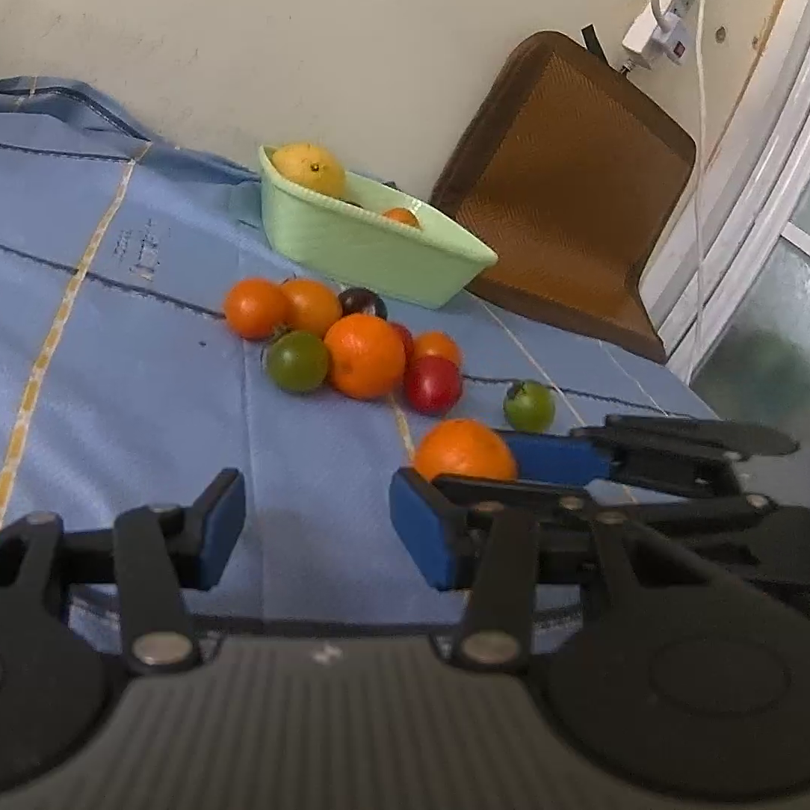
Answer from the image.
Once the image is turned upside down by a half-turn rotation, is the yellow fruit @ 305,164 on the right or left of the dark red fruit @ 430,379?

right

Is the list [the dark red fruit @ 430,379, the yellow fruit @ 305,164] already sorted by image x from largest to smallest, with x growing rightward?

yes

